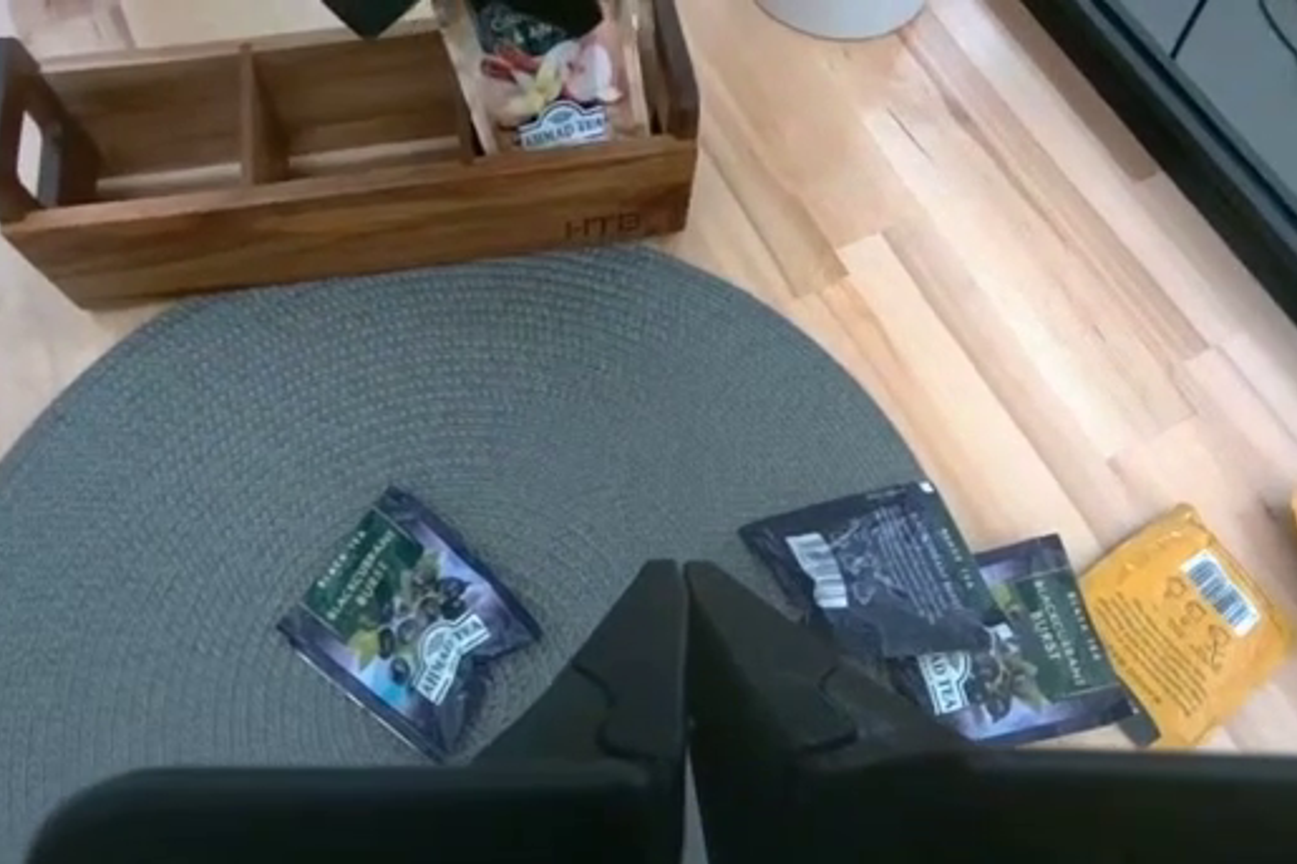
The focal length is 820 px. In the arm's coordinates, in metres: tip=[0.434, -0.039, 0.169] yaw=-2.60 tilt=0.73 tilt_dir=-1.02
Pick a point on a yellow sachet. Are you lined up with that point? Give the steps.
Yellow sachet: pixel (1197, 633)
Where the gripper would land if it went straight down: (638, 703)
Error right in the image ≈ 0.195 m
Error up in the image ≈ 0.024 m
Image right, in the arm's axes = (cos(yaw), sin(yaw)) = (cos(-2.60), sin(-2.60)) = (-0.857, -0.516)
Image up, in the arm's axes = (-sin(yaw), cos(yaw)) = (0.516, -0.857)
Move = error right × image right + error up × image up = 0.195 × (-0.857, -0.516) + 0.024 × (0.516, -0.857) = (-0.155, -0.121) m
New position = tip + move = (0.434, -0.039) + (-0.155, -0.121) = (0.279, -0.160) m
Length of the move = √((-0.155)² + (-0.121)²) = 0.197 m
Lined up (within 0.02 m)? 0.197 ≥ 0.02, so no
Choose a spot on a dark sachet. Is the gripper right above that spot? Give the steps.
Dark sachet: pixel (406, 618)
Where the gripper would land if it went straight down: (638, 703)
Error right in the image ≈ -0.077 m
Error up in the image ≈ 0.025 m
Image right, in the arm's axes = (cos(yaw), sin(yaw)) = (cos(-2.60), sin(-2.60)) = (-0.857, -0.516)
Image up, in the arm's axes = (-sin(yaw), cos(yaw)) = (0.516, -0.857)
Move = error right × image right + error up × image up = -0.077 × (-0.857, -0.516) + 0.025 × (0.516, -0.857) = (0.079, 0.018) m
New position = tip + move = (0.434, -0.039) + (0.079, 0.018) = (0.513, -0.021) m
Length of the move = √(0.079² + 0.018²) = 0.081 m
Lined up (within 0.02 m)? 0.081 ≥ 0.02, so no
